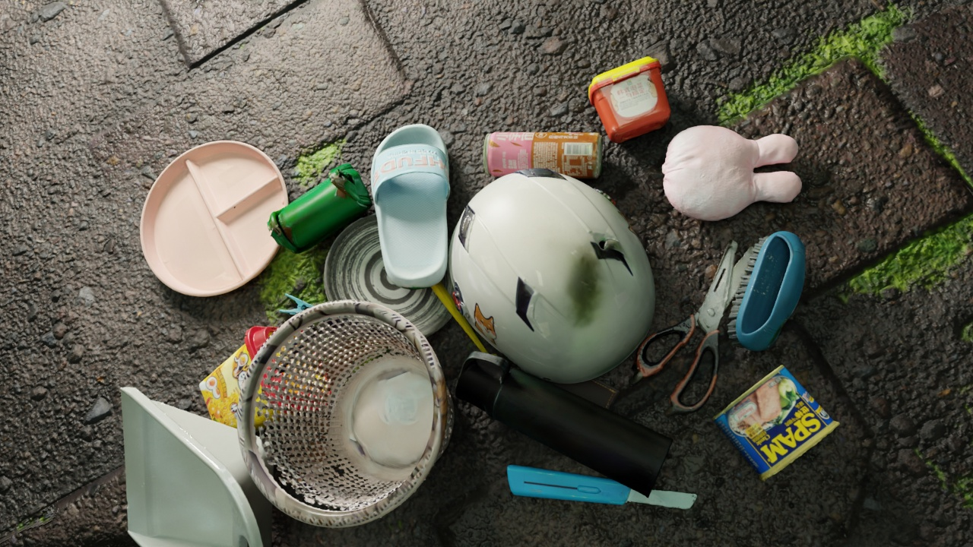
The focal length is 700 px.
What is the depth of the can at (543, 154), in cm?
89.2
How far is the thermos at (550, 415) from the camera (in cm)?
77.6
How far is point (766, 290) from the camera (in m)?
0.758
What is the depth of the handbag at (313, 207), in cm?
90.4
